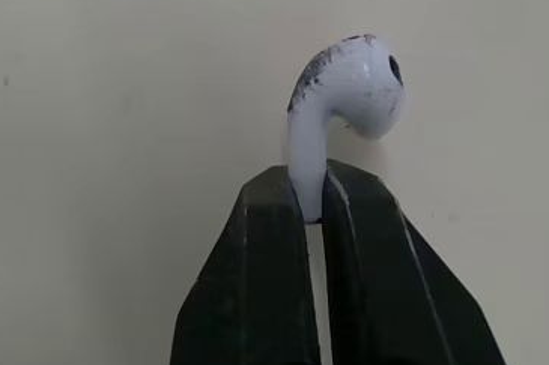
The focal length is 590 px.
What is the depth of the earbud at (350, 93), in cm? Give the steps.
Real size ≈ 2.4 cm
Opposite edges: (289, 171), (387, 48)
Size in pixels = √((387 - 289)² + (171 - 48)²) = 157 px
Depth = focal length × real size / size in pixels = 590 × 2.4 / 157 = 9.0 cm
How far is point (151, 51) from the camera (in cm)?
11.1
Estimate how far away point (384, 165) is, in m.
0.114
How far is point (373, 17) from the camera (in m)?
0.120
